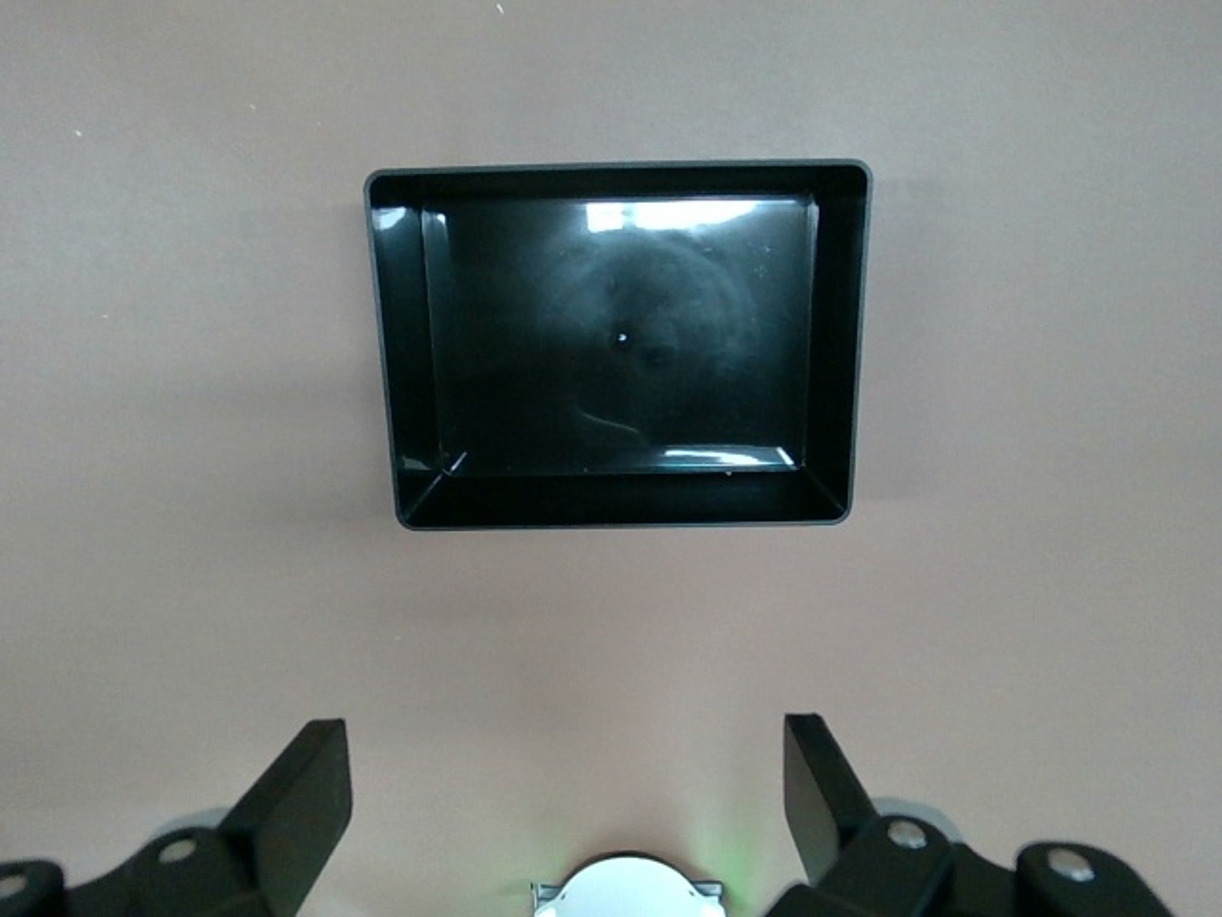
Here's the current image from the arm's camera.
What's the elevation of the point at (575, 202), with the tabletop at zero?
0 mm
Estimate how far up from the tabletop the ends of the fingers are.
450 mm
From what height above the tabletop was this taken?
592 mm
